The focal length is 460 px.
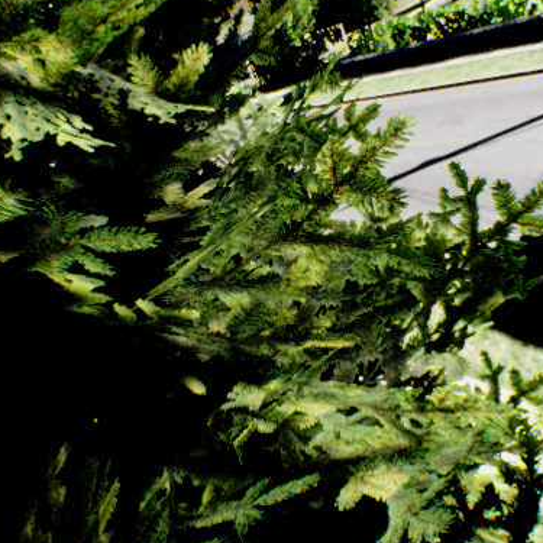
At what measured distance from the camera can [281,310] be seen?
88.7 inches

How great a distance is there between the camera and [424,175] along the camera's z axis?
32.3ft

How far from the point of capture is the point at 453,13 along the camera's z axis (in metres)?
16.1

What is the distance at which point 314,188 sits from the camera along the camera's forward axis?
2.44 metres

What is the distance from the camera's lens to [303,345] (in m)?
2.15

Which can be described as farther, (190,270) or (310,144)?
(310,144)

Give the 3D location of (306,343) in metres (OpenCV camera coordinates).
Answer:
(0.16, 0.31, 2.15)

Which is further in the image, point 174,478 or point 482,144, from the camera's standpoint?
point 482,144

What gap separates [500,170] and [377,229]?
305 inches

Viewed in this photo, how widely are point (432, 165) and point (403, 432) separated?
927 centimetres

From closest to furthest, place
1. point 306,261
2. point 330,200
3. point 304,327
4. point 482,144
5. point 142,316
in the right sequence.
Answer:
point 330,200, point 306,261, point 304,327, point 142,316, point 482,144

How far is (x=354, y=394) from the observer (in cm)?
186

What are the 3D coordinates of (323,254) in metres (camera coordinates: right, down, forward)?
(0.21, -0.08, 1.85)

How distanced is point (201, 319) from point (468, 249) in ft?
4.42

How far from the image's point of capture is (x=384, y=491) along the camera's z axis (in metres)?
1.71

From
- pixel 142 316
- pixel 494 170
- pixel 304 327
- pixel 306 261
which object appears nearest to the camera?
pixel 306 261

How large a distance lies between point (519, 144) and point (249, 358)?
9441mm

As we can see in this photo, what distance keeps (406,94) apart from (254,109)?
523 inches

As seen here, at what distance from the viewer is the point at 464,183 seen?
2276mm

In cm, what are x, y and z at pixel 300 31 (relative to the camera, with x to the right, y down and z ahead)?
(152, -1246, 2251)

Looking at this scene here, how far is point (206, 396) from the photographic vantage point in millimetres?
2471

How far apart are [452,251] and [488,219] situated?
614 cm

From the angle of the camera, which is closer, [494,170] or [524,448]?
[524,448]
